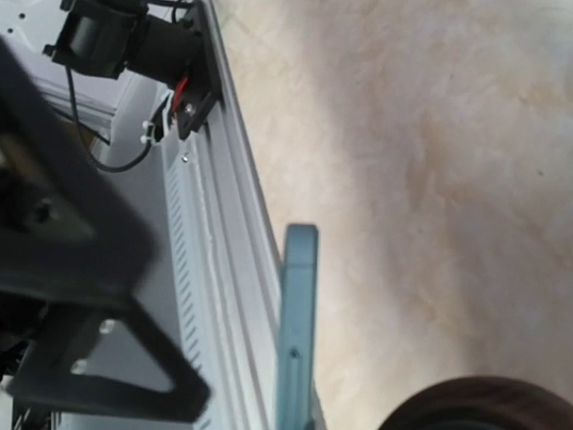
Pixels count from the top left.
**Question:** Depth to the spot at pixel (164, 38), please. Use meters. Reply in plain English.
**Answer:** The z-distance from the camera to the spot at pixel (164, 38) is 0.521 m.

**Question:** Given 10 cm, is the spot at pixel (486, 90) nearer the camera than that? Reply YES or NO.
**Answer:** NO

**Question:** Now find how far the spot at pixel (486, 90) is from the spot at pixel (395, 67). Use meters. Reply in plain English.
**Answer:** As the crow flies, the spot at pixel (395, 67) to the spot at pixel (486, 90) is 0.070 m.

